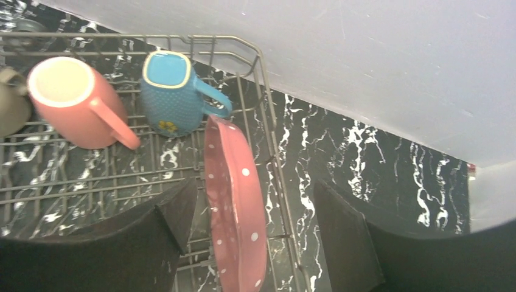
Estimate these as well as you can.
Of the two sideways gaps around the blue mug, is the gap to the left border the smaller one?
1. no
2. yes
2.
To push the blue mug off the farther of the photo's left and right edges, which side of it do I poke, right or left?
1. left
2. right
1.
